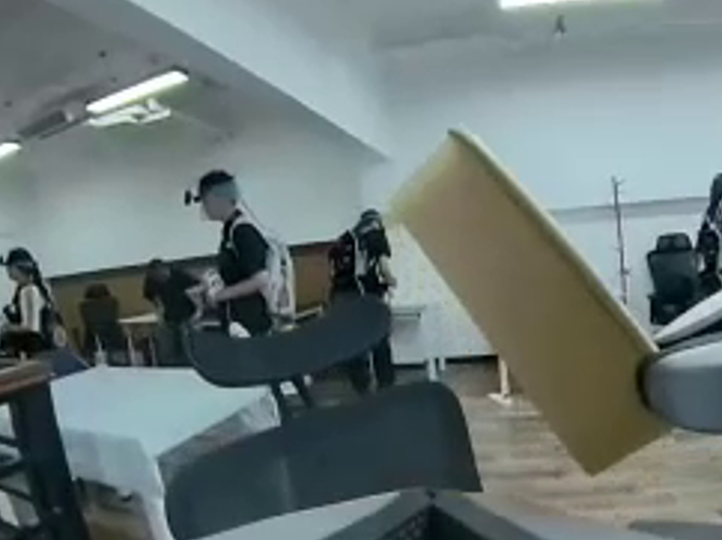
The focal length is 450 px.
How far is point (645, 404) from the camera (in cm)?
14.2
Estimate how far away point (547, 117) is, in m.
4.125
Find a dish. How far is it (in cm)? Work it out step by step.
Pixel: (529, 305)
Edges: (427, 159), (645, 442)
Span in the image = √((645 − 427)² + (442 − 159)²) = 357 px
Actual span ≈ 13.9 cm
Depth = focal length × actual span / span in the image = 450 × 13.9 / 357 = 17.5 cm
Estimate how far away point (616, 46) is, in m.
3.921
